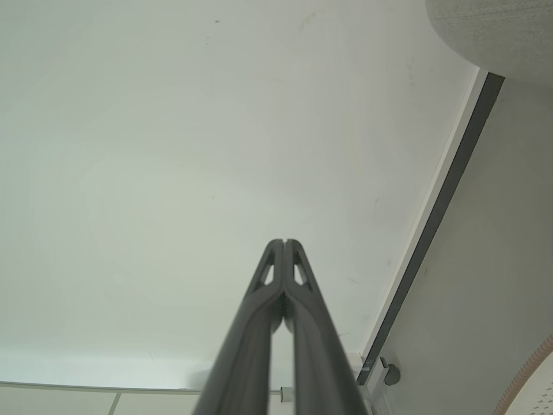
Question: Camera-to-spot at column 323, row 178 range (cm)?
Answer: The camera is 67.6 cm from the spot at column 323, row 178.

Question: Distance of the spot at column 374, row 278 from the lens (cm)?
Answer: The spot at column 374, row 278 sits about 83.7 cm away.

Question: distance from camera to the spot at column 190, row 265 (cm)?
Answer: It's roughly 78.9 cm from the lens.

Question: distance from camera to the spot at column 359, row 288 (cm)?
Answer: Roughly 85.5 cm from the viewpoint.

